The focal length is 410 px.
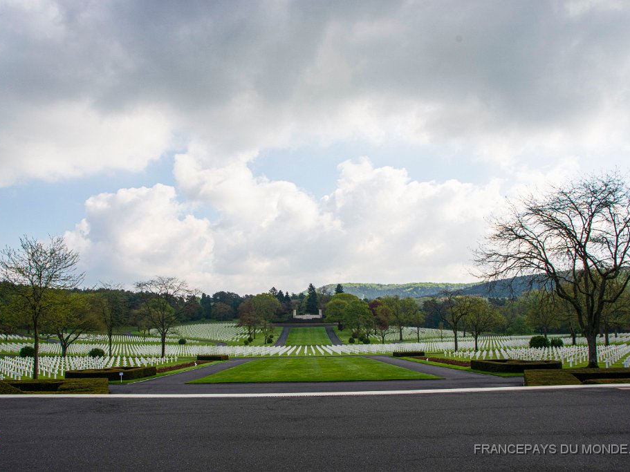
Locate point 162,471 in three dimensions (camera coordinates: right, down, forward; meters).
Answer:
(-2.28, 3.54, 6.07)

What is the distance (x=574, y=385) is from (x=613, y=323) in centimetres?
4411

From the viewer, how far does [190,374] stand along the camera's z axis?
80.2 ft

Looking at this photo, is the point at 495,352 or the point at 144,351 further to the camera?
the point at 144,351

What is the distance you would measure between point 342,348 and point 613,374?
35924 millimetres

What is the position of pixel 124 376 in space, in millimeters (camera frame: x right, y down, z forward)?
(-10317, 7591, 21849)

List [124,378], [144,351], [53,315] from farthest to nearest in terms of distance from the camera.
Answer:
[144,351] → [53,315] → [124,378]

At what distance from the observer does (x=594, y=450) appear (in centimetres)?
684

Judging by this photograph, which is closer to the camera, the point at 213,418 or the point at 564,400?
the point at 213,418

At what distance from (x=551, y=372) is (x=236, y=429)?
12462 mm

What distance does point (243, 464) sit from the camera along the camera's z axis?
6.34 meters

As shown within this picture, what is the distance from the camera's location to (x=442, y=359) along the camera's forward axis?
107ft

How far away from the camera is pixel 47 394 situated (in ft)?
42.3

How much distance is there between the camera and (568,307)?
46941 millimetres

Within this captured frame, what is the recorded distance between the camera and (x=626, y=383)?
1411 cm

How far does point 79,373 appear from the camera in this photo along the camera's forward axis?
21142 millimetres

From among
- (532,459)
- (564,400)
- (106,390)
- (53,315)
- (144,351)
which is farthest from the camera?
(144,351)

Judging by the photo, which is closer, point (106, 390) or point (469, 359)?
point (106, 390)

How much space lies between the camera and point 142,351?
47670mm

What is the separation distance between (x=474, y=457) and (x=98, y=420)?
8009 millimetres

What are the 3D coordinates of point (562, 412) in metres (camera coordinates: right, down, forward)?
(5.82, 4.16, 9.63)

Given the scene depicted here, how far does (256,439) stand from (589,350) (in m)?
22.0

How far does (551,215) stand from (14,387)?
1058 inches
